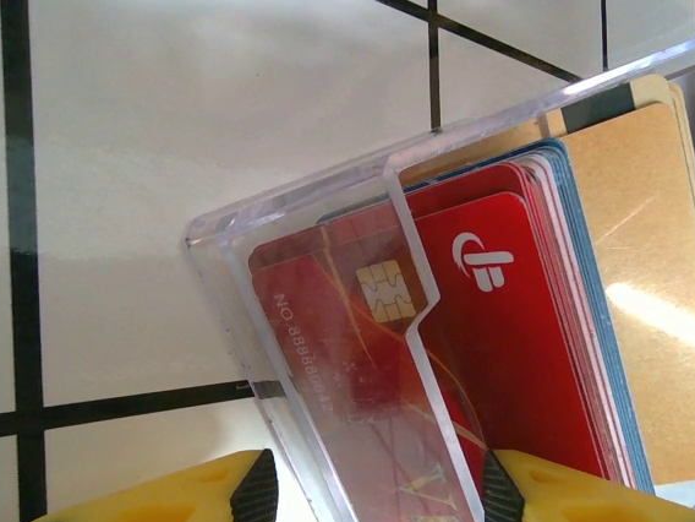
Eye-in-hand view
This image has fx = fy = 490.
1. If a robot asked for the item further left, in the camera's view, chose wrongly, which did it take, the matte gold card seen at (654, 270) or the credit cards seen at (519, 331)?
the matte gold card
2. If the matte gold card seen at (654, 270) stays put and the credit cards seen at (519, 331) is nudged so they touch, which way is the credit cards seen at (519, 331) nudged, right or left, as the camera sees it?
right
